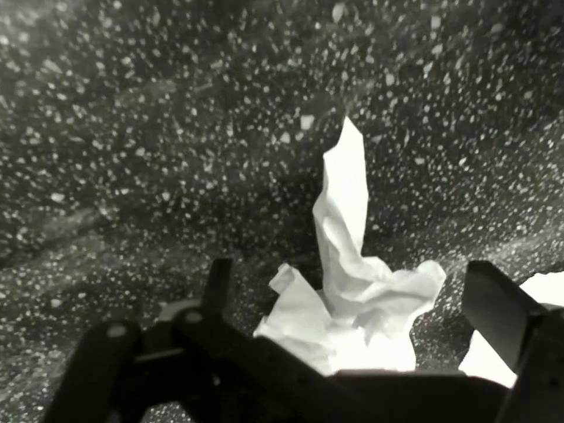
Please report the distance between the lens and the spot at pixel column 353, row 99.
15.5 cm
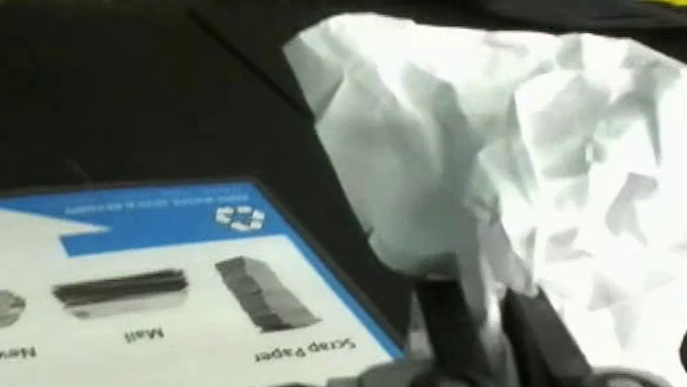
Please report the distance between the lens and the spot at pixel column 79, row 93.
62.9 cm
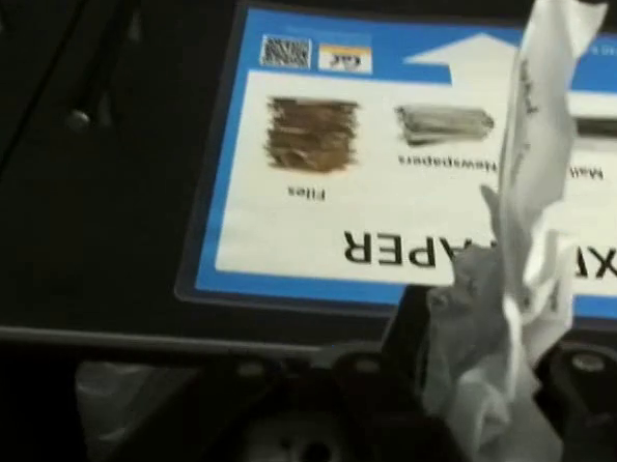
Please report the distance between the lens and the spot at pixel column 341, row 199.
34.6 cm
